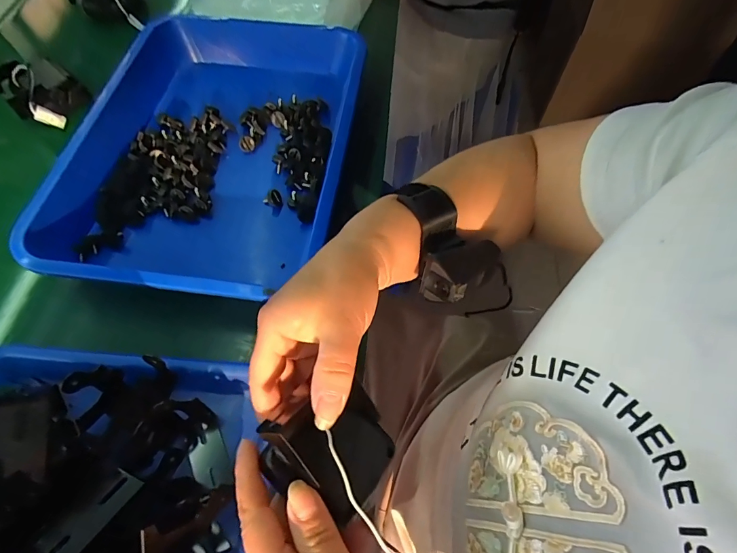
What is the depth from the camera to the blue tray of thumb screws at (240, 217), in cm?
41.8
